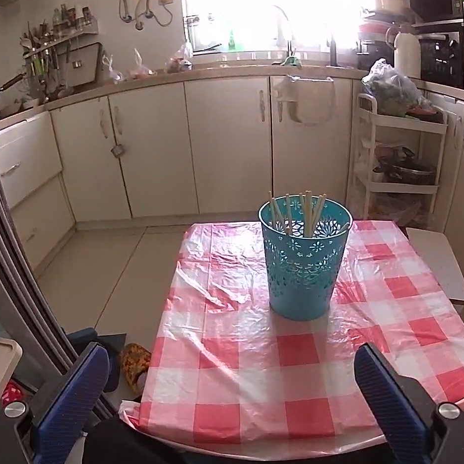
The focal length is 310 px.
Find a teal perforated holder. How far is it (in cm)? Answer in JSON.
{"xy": [304, 260], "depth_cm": 38.2}
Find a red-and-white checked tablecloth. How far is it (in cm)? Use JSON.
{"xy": [232, 384], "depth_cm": 37.0}
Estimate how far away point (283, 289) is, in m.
0.433
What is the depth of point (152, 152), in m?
1.356
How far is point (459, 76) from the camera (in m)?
0.907
